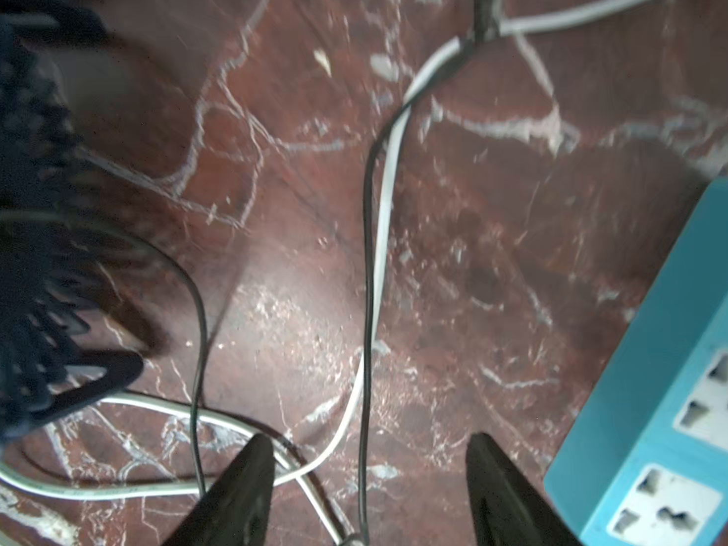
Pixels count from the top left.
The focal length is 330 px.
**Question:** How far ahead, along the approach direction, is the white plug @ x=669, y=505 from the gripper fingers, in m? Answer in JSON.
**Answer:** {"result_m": 0.017}

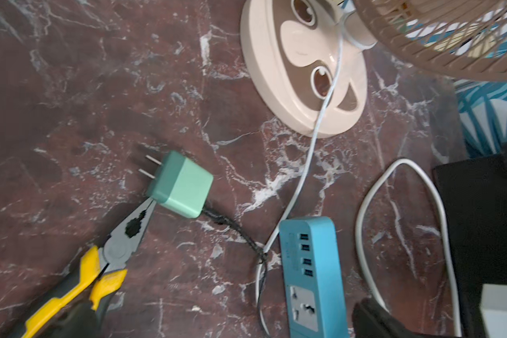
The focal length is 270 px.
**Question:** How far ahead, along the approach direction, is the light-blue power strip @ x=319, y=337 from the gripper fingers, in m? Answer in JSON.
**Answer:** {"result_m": 0.087}

